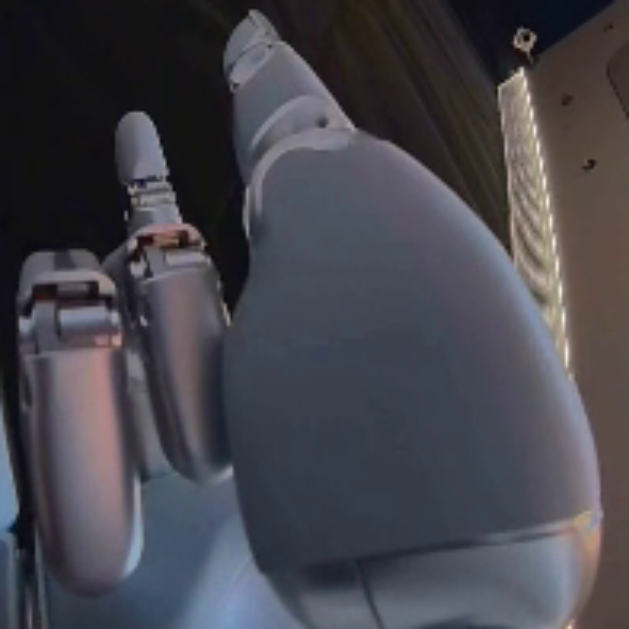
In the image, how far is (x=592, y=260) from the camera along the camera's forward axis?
5.176ft

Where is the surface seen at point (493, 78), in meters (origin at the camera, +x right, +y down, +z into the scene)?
(1.280, -1.250, 2.671)

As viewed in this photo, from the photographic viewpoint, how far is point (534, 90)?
7.973ft

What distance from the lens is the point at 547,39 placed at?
8.165ft

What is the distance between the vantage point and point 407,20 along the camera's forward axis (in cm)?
179.2

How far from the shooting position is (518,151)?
2247 mm

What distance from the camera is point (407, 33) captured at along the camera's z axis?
1.746m

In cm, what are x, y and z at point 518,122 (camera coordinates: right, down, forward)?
(128.0, -88.2, 238.5)

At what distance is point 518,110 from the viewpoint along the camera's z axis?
2449 mm

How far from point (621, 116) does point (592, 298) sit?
0.923 meters

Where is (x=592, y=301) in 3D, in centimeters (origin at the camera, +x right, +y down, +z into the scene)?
(106.9, 0.2, 149.6)

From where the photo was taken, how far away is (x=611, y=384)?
129.7 centimetres

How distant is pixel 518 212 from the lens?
6.603 feet
